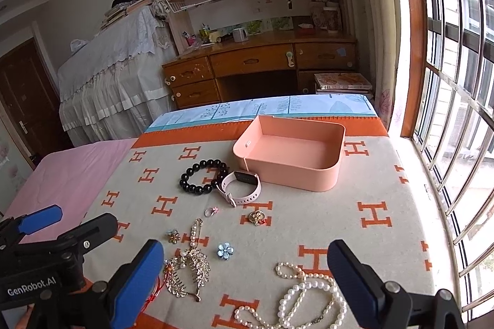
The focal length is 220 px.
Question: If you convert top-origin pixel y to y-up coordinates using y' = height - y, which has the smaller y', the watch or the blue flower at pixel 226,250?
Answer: the blue flower

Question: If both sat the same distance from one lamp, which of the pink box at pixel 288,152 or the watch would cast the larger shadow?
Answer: the pink box

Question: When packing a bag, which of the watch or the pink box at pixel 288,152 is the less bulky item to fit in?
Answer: the watch

